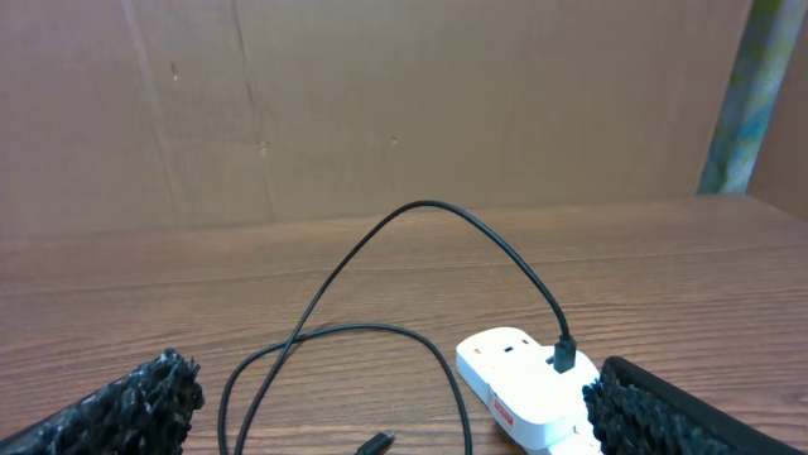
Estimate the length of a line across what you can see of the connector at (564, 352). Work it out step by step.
Real size ≈ 2.1 cm
Endpoints: (563, 372), (566, 339)
Apparent size = √((566 - 563)² + (372 - 339)²) = 33 px
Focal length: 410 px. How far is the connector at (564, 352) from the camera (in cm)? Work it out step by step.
Depth = focal length × real size / apparent size = 410 × 2.1 / 33 = 26.1 cm
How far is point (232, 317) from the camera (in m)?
0.418
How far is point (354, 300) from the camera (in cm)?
43.3
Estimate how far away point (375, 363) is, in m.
0.348
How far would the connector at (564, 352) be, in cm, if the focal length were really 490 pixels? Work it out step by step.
Depth = focal length × real size / apparent size = 490 × 2.1 / 33 = 31.2 cm
